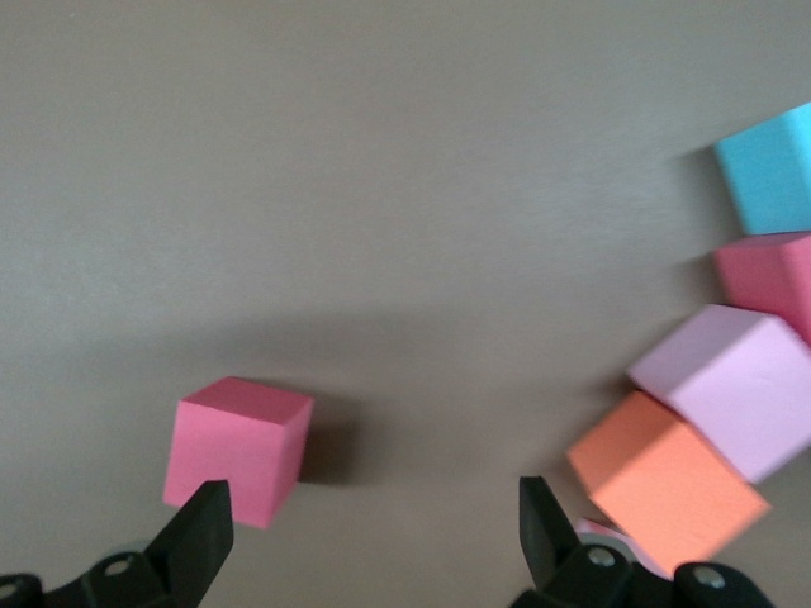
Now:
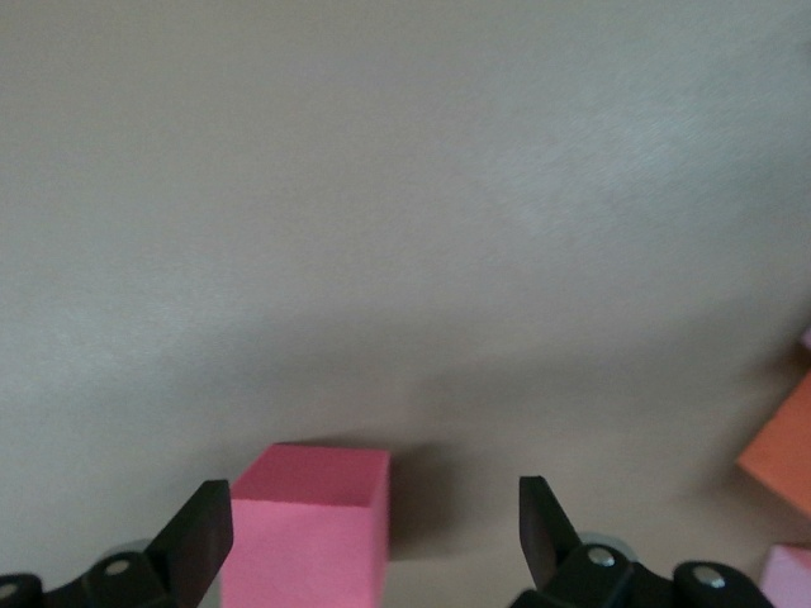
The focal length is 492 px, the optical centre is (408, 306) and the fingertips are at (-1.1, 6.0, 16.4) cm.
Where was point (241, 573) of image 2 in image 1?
[185, 456]
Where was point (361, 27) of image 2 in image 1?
[352, 75]
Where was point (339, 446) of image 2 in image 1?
[277, 387]
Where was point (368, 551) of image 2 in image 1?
[278, 458]
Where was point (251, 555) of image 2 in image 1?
[195, 446]
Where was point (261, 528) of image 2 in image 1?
[205, 428]
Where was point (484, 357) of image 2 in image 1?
[399, 342]
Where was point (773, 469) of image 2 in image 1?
[587, 461]
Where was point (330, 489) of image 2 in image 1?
[260, 410]
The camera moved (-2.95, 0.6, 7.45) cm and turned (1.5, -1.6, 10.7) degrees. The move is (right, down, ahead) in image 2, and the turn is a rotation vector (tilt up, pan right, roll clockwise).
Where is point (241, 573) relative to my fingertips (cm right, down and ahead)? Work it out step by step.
Same point in image 1: (185, 456)
Lens distortion: small
Corrected for the turn = (185, 456) rotated by (-1.5, 1.6, -10.7) degrees = (232, 506)
Disparity in y = 506 − 573 = -67 px
Pixels from centre = 506 − 306 = 200 px
Depth = (focal length × move down − pixels from centre × move ahead) ÷ disparity = (492 × 0.6 − 200 × 7.45) ÷ (-67) = (295.2 − 1490) ÷ (-67) = -1194.8 ÷ (-67) = 17.8 cm
Right of the camera ≈ -6.2 cm
Down from the camera ≈ 9.7 cm
Offset = (right, down, depth) − fingertips = (-6.2, 9.7, 17.8) − (-1.1, 6.0, 16.4) = (-5.1, 3.7, 1.4) cm
Between the fingers? no
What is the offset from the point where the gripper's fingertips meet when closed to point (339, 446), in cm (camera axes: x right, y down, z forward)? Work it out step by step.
Same point in image 1: (277, 387)
Lens distortion: small
Corrected for the turn = (277, 387) rotated by (-1.5, 1.6, -10.7) degrees = (309, 421)
Disparity in x = 309 − 339 = -30 px
Pixels from centre = 309 − 408 = -99 px
Depth = (focal length × move right − pixels from centre × move ahead) ÷ disparity = (492 × (-2.95) − (-99) × 7.45) ÷ (-30) = (-1451.4 − (-737.55)) ÷ (-30) = -713.85 ÷ (-30) = 23.8 cm
Right of the camera = (x − centre x) × depth ÷ focal length = (339 − 408) × 23.8 ÷ 492 = -3.3 cm
Down from the camera = (y − centre y) × depth ÷ focal length = (446 − 306) × 23.8 ÷ 492 = 6.8 cm
Offset = (right, down, depth) − fingertips = (-3.3, 6.8, 23.8) − (-1.1, 6.0, 16.4) = (-2.2, 0.8, 7.4) cm
Between the fingers? no
